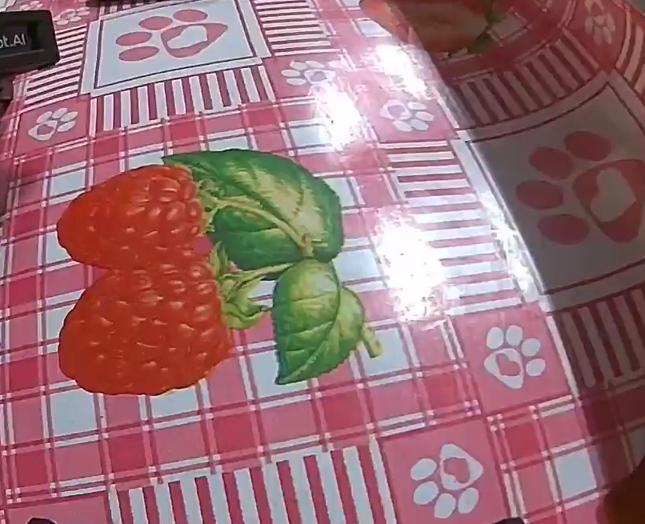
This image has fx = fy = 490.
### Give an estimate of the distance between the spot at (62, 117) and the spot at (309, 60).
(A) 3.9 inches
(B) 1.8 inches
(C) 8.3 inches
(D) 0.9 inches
(A) 3.9 inches

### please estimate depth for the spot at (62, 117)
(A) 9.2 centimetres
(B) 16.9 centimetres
(B) 16.9 centimetres

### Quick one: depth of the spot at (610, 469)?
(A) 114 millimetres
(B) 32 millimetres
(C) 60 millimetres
(A) 114 millimetres

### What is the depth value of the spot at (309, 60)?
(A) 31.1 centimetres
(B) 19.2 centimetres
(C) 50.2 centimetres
(B) 19.2 centimetres

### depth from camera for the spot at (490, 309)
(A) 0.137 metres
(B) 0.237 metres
(A) 0.137 metres

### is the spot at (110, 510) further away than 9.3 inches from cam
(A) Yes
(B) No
(B) No

